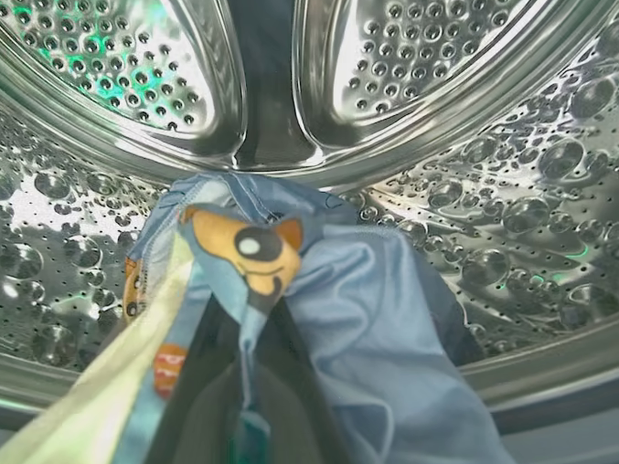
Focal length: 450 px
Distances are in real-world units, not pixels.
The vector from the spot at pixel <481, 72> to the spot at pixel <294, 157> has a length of 13.1 cm.
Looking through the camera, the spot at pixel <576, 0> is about 25.4 cm away.
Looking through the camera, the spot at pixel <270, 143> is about 33.2 cm away.
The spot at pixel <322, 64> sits 30.2 cm from the camera.
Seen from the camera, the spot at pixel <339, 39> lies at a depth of 29.4 cm.
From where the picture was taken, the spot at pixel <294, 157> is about 33.9 cm away.
